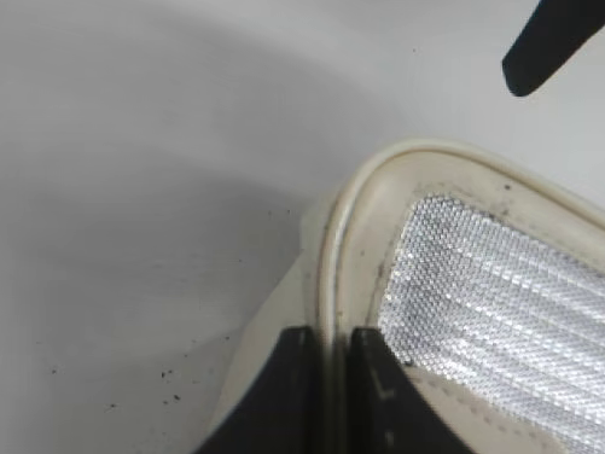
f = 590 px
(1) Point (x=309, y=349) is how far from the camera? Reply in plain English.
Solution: The range from the camera to point (x=309, y=349) is 11 centimetres.
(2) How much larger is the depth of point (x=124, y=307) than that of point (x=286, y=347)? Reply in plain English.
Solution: Seen from the camera, point (x=124, y=307) lies further off than point (x=286, y=347) by about 15 centimetres.
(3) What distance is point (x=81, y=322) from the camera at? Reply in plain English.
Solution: The picture puts point (x=81, y=322) at a depth of 25 centimetres.
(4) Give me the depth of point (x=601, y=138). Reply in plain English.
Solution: The camera is separated from point (x=601, y=138) by 34 centimetres.
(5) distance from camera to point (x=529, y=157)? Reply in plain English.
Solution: Measured from the camera, point (x=529, y=157) is 33 centimetres away.
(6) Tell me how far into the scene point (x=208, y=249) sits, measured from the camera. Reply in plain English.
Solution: The depth of point (x=208, y=249) is 27 centimetres.
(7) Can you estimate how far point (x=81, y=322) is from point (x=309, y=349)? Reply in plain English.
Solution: The straight-line distance between point (x=309, y=349) and point (x=81, y=322) is 17 centimetres.
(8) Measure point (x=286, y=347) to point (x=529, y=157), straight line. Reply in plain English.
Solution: In the real scene, point (x=286, y=347) and point (x=529, y=157) are separated by 26 centimetres, point to point.
